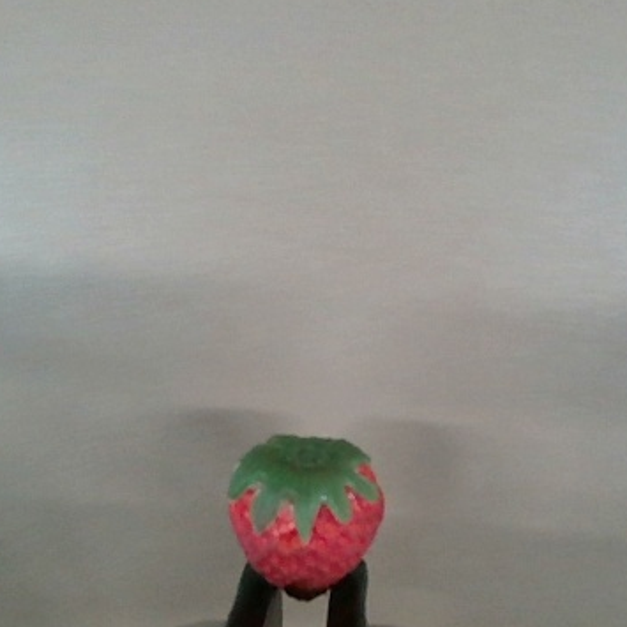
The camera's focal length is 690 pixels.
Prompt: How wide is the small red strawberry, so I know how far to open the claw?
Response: 0.030m

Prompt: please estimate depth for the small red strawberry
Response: 0.134m

